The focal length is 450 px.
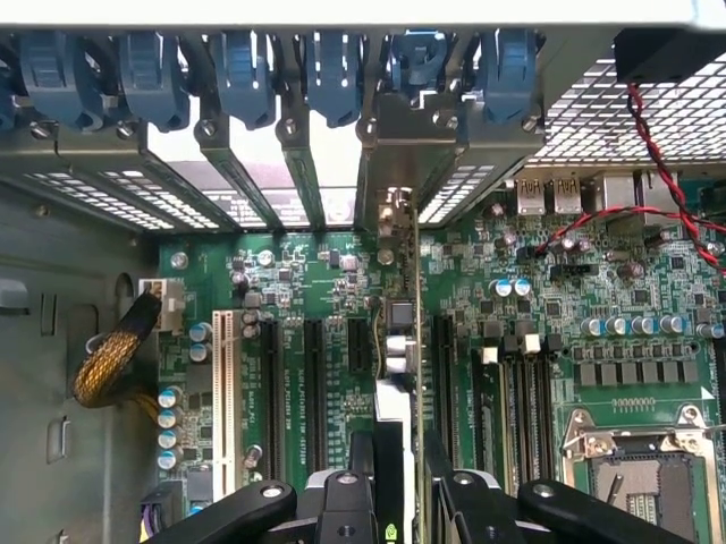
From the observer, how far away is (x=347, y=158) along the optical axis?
12.6 cm

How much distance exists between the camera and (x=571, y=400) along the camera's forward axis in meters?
0.22

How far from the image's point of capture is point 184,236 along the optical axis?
0.22 meters

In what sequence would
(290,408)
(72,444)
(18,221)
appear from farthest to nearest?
(290,408), (72,444), (18,221)

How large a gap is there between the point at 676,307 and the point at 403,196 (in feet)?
0.54

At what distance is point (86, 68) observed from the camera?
0.325 ft

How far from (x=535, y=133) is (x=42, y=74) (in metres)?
0.12

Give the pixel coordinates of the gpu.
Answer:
(395,340)

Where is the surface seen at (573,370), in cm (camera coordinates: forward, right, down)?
(21.8, 10.4, 4.6)

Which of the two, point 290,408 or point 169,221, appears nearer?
point 169,221

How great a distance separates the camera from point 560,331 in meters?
0.22

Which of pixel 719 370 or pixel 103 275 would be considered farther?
pixel 719 370

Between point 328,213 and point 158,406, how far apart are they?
0.12 m

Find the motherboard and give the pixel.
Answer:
(546, 340)

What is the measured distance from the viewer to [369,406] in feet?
0.70

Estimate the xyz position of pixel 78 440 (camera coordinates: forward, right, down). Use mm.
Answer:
(161, -104, 60)

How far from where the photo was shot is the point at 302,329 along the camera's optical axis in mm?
215

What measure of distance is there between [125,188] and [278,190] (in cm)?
4.8

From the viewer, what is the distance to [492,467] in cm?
20.9
